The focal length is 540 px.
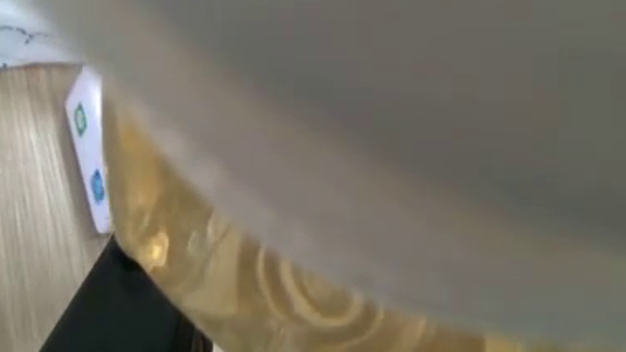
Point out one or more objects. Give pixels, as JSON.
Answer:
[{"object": "bottle", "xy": [271, 301]}, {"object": "scanner", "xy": [90, 151]}]

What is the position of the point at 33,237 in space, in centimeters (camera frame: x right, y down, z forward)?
(-15.1, 3.3, 29.6)

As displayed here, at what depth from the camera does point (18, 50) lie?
324 mm

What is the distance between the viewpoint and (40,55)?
0.33 metres

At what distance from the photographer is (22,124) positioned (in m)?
0.32

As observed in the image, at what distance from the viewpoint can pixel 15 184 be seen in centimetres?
30.2

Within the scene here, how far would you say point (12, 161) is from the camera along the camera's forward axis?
0.31m

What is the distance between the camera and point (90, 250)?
308mm

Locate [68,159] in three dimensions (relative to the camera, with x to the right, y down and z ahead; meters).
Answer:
(-0.145, -0.010, 0.321)

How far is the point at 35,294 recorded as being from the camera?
285 mm

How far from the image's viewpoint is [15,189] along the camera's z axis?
11.84 inches
